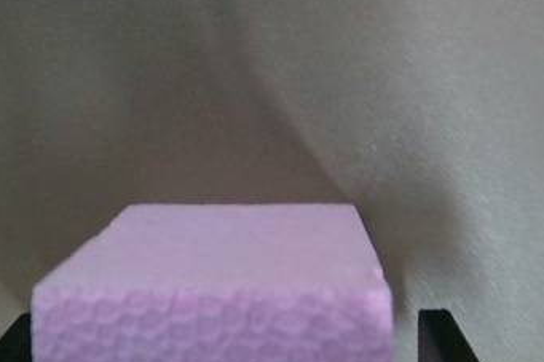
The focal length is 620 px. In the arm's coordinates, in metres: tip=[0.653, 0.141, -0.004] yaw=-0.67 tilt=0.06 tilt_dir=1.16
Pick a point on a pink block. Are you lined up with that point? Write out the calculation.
Pink block: at (212, 338)
Spot straight below the gripper: (237, 318)
Error right in the image ≈ 0.001 m
Error up in the image ≈ 0.023 m, ignoring height (the point only appears below the landing spot because of the viewpoint)
Image right, in the arm's axes = (cos(yaw), sin(yaw)) = (cos(-0.67), sin(-0.67)) = (0.784, -0.621)
Image up, in the arm's axes = (-sin(yaw), cos(yaw)) = (0.621, 0.784)
Move = error right × image right + error up × image up = 0.001 × (0.784, -0.621) + 0.023 × (0.621, 0.784) = (0.015, 0.017) m
Target = tip + move = (0.653, 0.141) + (0.015, 0.017) = (0.668, 0.158) m
Distance to move = √(0.015² + 0.017²) = 0.023 m
Lined up (within 0.02 m)? 0.023 ≥ 0.02, so no
